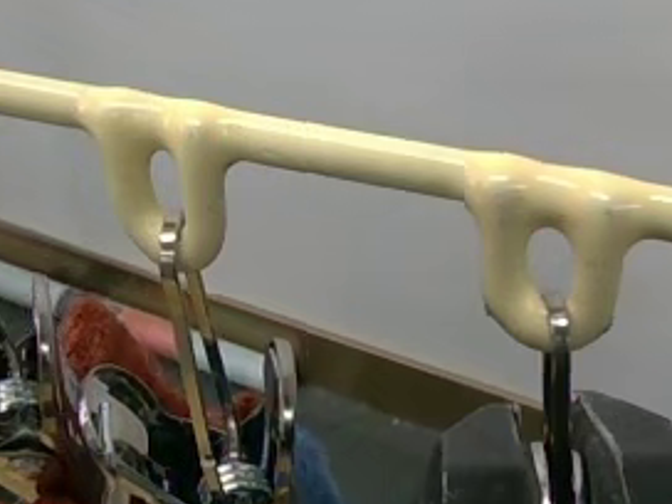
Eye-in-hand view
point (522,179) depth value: 4 in
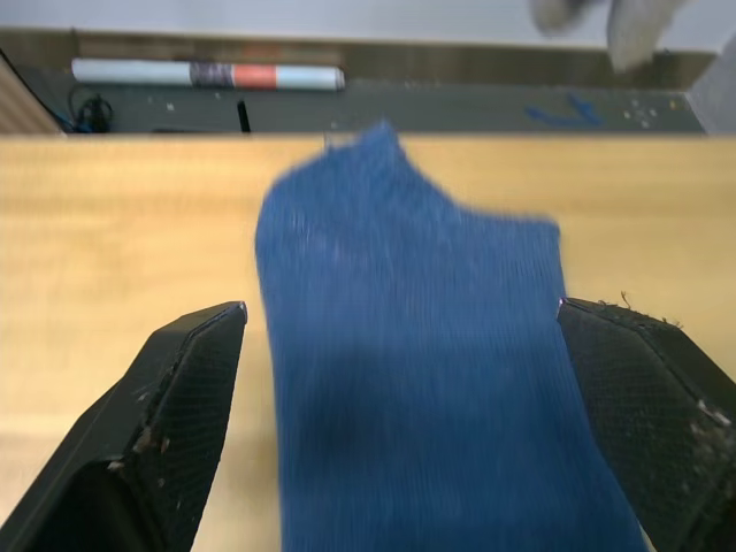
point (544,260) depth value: 6 in
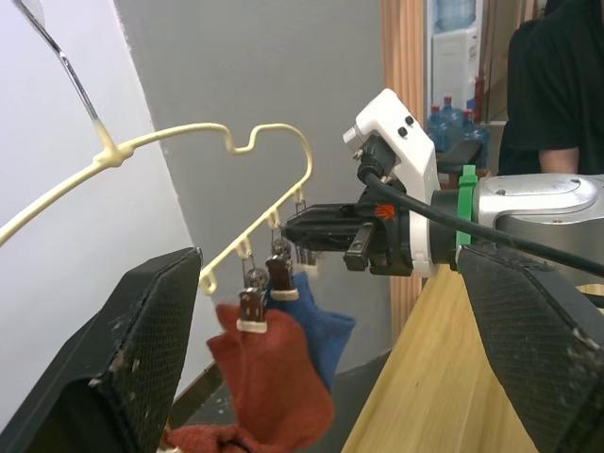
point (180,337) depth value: 3 in
